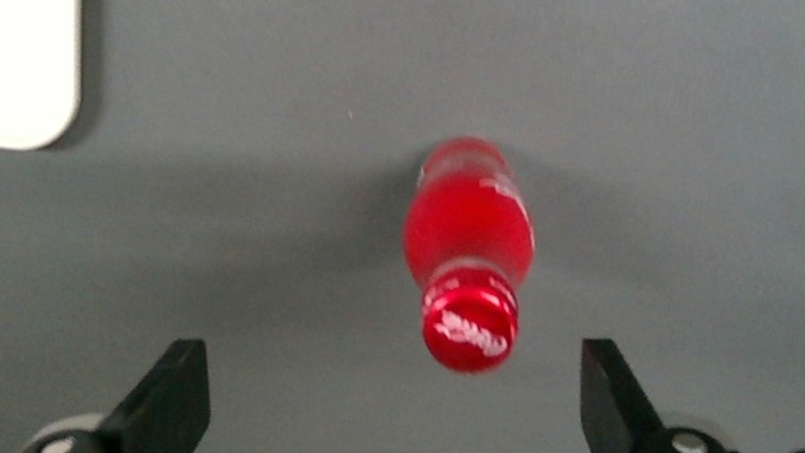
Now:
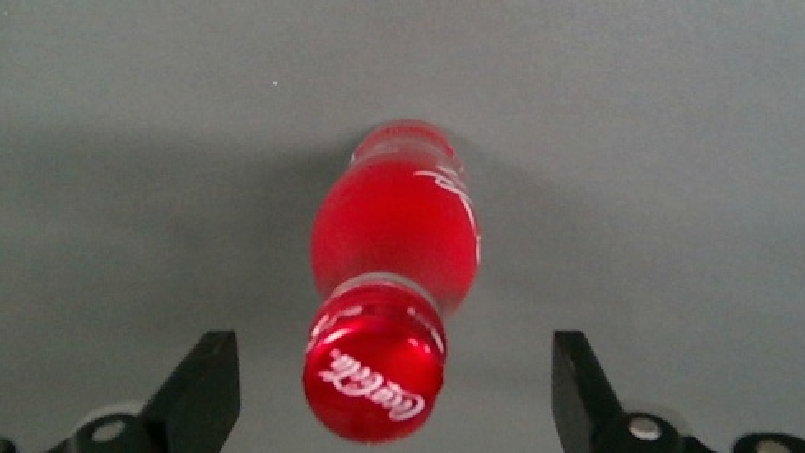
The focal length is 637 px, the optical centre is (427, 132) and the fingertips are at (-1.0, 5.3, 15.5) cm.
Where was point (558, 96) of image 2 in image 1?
[588, 105]
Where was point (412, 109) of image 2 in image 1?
[465, 127]
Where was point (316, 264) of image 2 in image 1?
[411, 257]
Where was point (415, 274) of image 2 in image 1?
[489, 257]
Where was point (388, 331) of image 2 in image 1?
[477, 296]
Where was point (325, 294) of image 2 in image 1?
[422, 280]
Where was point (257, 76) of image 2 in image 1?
[334, 110]
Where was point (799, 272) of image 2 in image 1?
out of view
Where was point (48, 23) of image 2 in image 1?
[164, 82]
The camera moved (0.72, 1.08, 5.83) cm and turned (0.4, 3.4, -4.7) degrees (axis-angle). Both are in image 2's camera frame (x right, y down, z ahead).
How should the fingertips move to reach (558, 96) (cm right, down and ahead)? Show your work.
Same point in image 1: (588, 105)
Lens distortion: small
Corrected for the turn = (588, 105) rotated by (-0.4, -3.4, 4.7) degrees = (550, 121)
Shift in y = 121 - 96 = 25 px
Pixels from centre = 121 - 132 = -11 px
Depth = (focal length * move down - pixels from centre * move ahead) / shift = (637 * 1.08 - (-11) * 5.83) / 25 = (687.96 - (-64.13)) / 25 = 752.09 / 25 = 30.1 cm
Right of the camera = (x - centre x) * depth / focal length = (558 - 427) * 30.1 / 637 = 6.2 cm
Down from the camera = (y - centre y) * depth / focal length = (96 - 132) * 30.1 / 637 = -1.7 cm
From the fingertips = (right, down, depth) - fingertips = (6.2, -1.7, 30.1) - (-1.0, 5.3, 15.5) = (7.2, -7.0, 14.6) cm
Would the fingertips close on that exact spot? no
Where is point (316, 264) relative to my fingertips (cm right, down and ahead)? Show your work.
Same point in image 1: (411, 257)
Lens distortion: small
Corrected for the turn = (411, 257) rotated by (-0.4, -3.4, 4.7) degrees = (363, 259)
Shift in x = 363 - 316 = 47 px
Pixels from centre = 363 - 427 = -64 px
Depth = (focal length * move right - pixels from centre * move ahead) / shift = (637 * 0.72 - (-64) * 5.83) / 47 = (458.64 - (-373.12)) / 47 = 831.76 / 47 = 17.7 cm
Right of the camera = (x - centre x) * depth / focal length = (316 - 427) * 17.7 / 637 = -3.1 cm
Down from the camera = (y - centre y) * depth / focal length = (264 - 132) * 17.7 / 637 = 3.7 cm
From the fingertips = (right, down, depth) - fingertips = (-3.1, 3.7, 17.7) - (-1.0, 5.3, 15.5) = (-2.1, -1.6, 2.2) cm
Would the fingertips close on that exact spot? no
